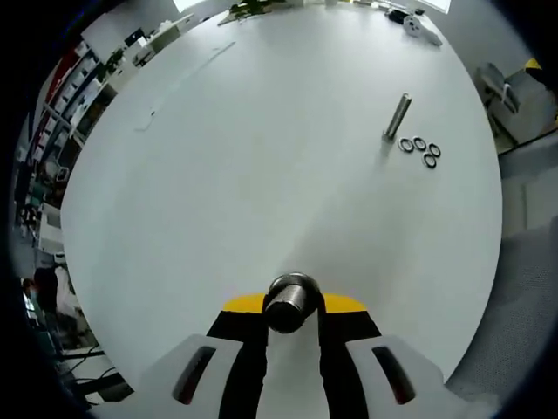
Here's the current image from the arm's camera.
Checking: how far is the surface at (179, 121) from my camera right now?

21.6 cm

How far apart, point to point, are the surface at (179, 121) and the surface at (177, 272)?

21.3 cm

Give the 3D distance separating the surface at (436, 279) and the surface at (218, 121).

29.9 cm

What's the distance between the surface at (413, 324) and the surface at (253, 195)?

19.4 cm

